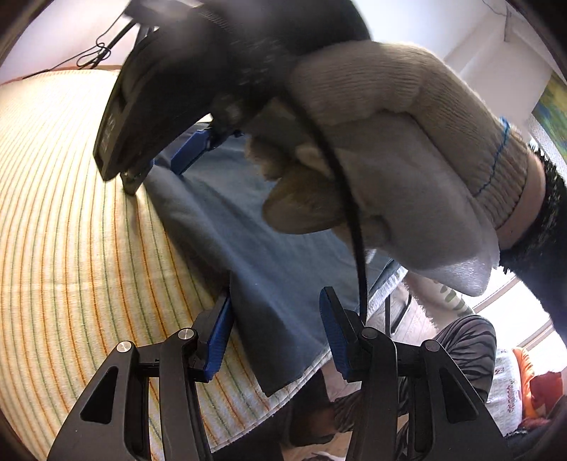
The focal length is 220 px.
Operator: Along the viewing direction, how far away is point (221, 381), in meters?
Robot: 0.119 m.
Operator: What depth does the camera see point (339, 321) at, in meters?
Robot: 0.086 m.
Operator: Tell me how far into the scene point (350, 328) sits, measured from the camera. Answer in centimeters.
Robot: 8.2 cm.
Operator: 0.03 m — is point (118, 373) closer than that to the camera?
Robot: No.
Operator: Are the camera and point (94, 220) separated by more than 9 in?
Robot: No.
